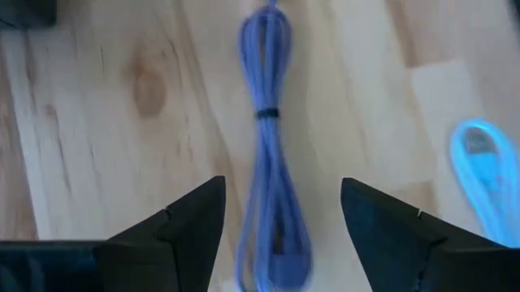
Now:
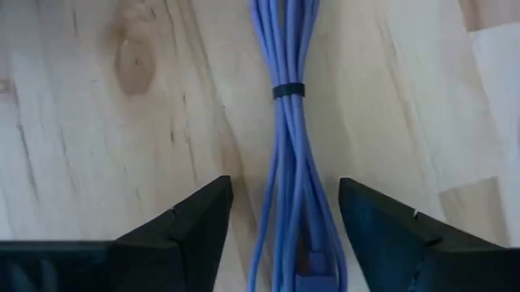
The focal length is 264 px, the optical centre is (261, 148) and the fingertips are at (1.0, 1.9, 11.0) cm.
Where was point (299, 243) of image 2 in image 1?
[274, 230]
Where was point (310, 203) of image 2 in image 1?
[284, 200]
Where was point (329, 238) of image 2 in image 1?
[298, 228]
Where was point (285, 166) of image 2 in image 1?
[264, 171]
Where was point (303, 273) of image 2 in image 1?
[275, 251]
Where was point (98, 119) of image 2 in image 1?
[120, 135]
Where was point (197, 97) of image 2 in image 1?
[196, 118]
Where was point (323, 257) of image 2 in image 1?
[294, 242]
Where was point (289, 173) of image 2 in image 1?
[265, 175]
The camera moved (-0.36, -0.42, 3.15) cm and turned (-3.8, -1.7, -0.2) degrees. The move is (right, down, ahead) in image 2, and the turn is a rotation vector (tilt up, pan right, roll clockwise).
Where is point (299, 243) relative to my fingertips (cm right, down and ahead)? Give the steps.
Match in image 1: (274, 230)
Lens distortion: small
Corrected for the turn = (274, 230) rotated by (3.8, 1.7, 0.2) degrees = (281, 211)
Shift in y = 211 - 243 = -32 px
Pixels from centre = 211 - 148 = 63 px
Depth = (focal length * move down - pixels from centre * move ahead) / shift = (264 * (-0.42) - 63 * 3.15) / (-32) = (-110.88 - 198.45) / (-32) = -309.33 / (-32) = 9.7 cm
Right of the camera = (x - centre x) * depth / focal length = (299 - 261) * 9.7 / 264 = 1.4 cm
Down from the camera = (y - centre y) * depth / focal length = (243 - 148) * 9.7 / 264 = 3.5 cm
From the fingertips = (right, down, depth) - fingertips = (1.4, 3.5, 9.7) - (1.0, 1.9, 11.0) = (0.4, 1.6, -1.3) cm
Between the fingers? maybe
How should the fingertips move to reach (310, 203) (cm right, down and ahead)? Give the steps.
Match in image 1: (284, 200)
Lens distortion: small
Corrected for the turn = (284, 200) rotated by (3.8, 1.7, 0.2) degrees = (291, 182)
Shift in y = 182 - 203 = -21 px
Pixels from centre = 182 - 148 = 34 px
Depth = (focal length * move down - pixels from centre * move ahead) / shift = (264 * (-0.42) - 34 * 3.15) / (-21) = (-110.88 - 107.1) / (-21) = -217.98 / (-21) = 10.4 cm
Right of the camera = (x - centre x) * depth / focal length = (310 - 261) * 10.4 / 264 = 1.9 cm
Down from the camera = (y - centre y) * depth / focal length = (203 - 148) * 10.4 / 264 = 2.2 cm
From the fingertips = (right, down, depth) - fingertips = (1.9, 2.2, 10.4) - (1.0, 1.9, 11.0) = (0.9, 0.3, -0.6) cm
Between the fingers? yes
